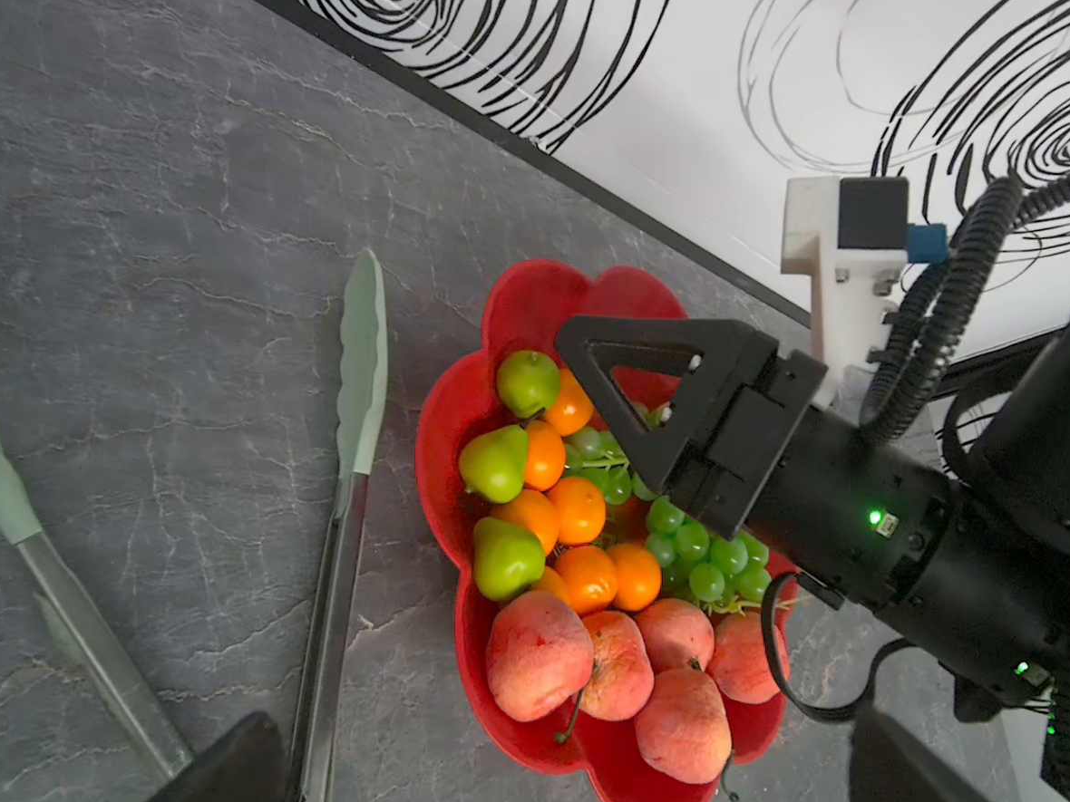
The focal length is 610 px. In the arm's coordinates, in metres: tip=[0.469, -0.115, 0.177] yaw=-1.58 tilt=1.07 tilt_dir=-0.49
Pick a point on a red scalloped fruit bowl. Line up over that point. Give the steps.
Red scalloped fruit bowl: pixel (541, 289)
Where the gripper would land: (250, 715)
Offset right in the image ≈ 0.088 m
Offset up in the image ≈ 0.176 m
Image right, in the arm's axes = (cos(yaw), sin(yaw)) = (cos(-1.58), sin(-1.58)) = (-0.009, -1.000)
Image up, in the arm's axes = (-sin(yaw), cos(yaw)) = (1.000, -0.009)
Move = offset right * image right + offset up * image up = 0.088 * (-0.009, -1.000) + 0.176 * (1.000, -0.009) = (0.175, -0.090) m
New position = tip + move = (0.469, -0.115) + (0.175, -0.090) = (0.644, -0.205) m
Distance to move = sqrt(0.175^2 + (-0.090)^2) = 0.197 m
Already lined up (within 0.02 m)? 0.197 >= 0.02, so no
